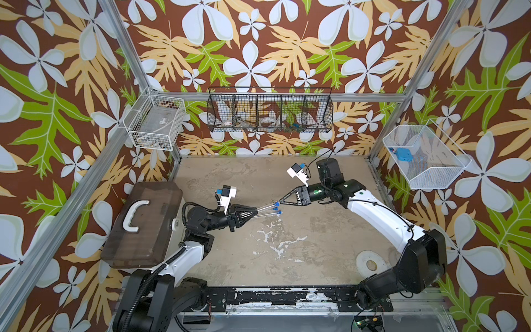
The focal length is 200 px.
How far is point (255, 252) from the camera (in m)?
0.873
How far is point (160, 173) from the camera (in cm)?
109.1
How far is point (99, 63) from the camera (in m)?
0.673
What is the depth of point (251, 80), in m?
0.902
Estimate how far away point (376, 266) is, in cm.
83.1
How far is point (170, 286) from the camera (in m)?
0.431
